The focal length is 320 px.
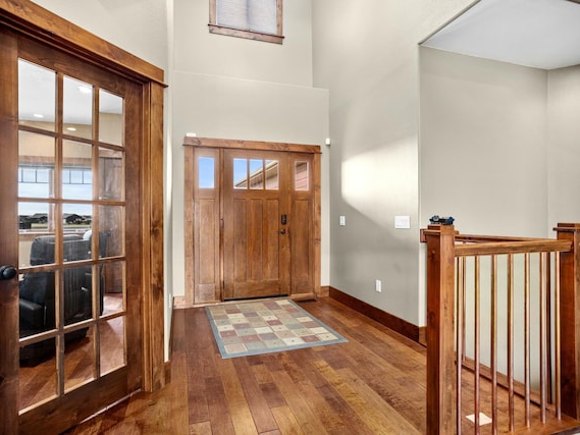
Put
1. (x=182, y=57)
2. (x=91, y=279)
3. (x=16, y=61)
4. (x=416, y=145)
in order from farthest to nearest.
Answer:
1. (x=182, y=57)
2. (x=416, y=145)
3. (x=91, y=279)
4. (x=16, y=61)

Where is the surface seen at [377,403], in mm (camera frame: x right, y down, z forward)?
(540, 1154, 1969)

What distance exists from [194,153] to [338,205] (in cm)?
204

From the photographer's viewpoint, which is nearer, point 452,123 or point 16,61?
point 16,61

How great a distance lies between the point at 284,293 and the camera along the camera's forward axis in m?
4.43

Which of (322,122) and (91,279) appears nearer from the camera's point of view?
(91,279)

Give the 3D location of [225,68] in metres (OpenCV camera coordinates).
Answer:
(-0.94, -2.16, 4.57)

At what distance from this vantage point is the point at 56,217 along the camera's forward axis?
1.59 metres

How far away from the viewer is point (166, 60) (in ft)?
7.33

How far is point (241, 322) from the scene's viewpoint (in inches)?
135

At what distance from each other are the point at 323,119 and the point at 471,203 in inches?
90.0

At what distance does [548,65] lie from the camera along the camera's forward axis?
343cm

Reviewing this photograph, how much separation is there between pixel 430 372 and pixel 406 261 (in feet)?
4.98

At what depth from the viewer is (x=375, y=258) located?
346 centimetres

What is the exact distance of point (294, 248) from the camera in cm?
448

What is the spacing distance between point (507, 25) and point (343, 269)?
2.95 m

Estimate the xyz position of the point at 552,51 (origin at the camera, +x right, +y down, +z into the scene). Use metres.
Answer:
(2.53, -1.60, 3.12)

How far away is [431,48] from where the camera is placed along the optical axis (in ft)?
9.89

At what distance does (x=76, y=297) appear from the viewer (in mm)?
1700

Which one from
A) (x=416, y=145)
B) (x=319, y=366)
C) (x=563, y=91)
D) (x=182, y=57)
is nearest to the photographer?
(x=319, y=366)

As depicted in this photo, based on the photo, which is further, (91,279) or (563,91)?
(563,91)

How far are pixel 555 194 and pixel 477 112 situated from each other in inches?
51.5

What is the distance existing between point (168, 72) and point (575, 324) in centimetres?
314
